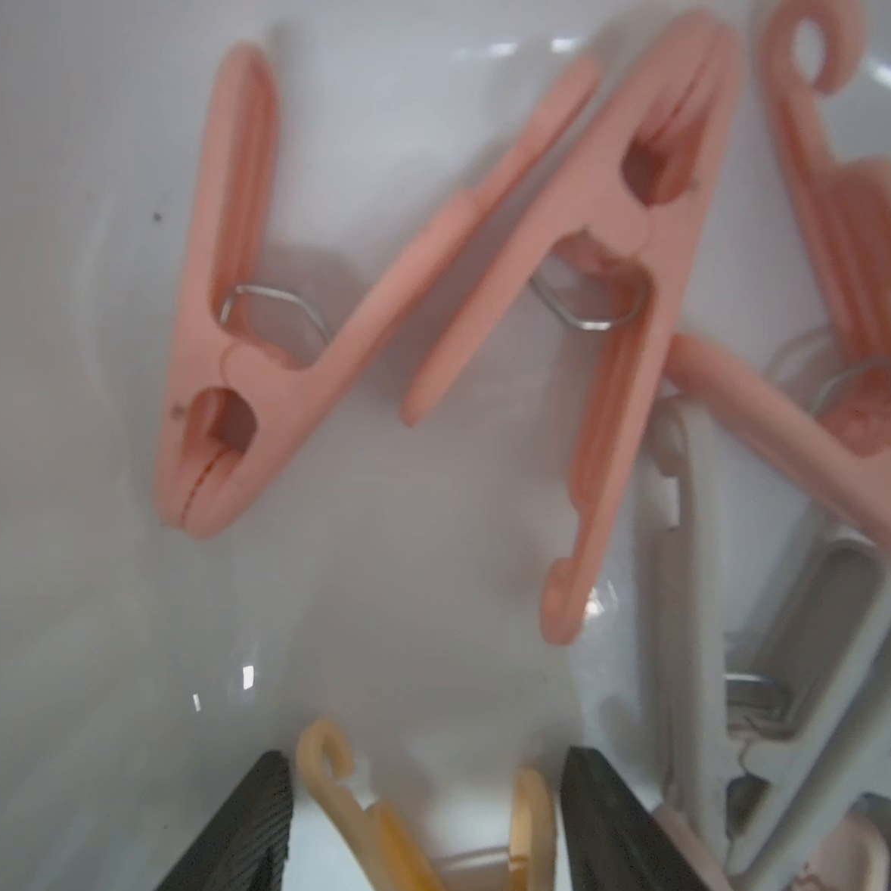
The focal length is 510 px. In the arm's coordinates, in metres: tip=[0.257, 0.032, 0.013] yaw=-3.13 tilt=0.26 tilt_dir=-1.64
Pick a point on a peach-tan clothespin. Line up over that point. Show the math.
Peach-tan clothespin: at (351, 802)
Spot straight below the gripper: (429, 765)
Offset right in the image ≈ -0.014 m
Offset up in the image ≈ -0.002 m
Image right, in the arm's axes = (cos(yaw), sin(yaw)) = (cos(-3.13), sin(-3.13)) = (-1.000, -0.012)
Image up, in the arm's axes = (-sin(yaw), cos(yaw)) = (0.012, -1.000)
Move = offset right × image right + offset up × image up = -0.014 × (-1.000, -0.012) + (-0.002) × (0.012, -1.000) = (0.014, 0.002) m
Goal = tip + move = (0.257, 0.032) + (0.014, 0.002) = (0.271, 0.034) m
Distance to move = √(0.014² + 0.002²) = 0.014 m
Lined up to begin with (within 0.02 m)? 0.014 < 0.02, so yes
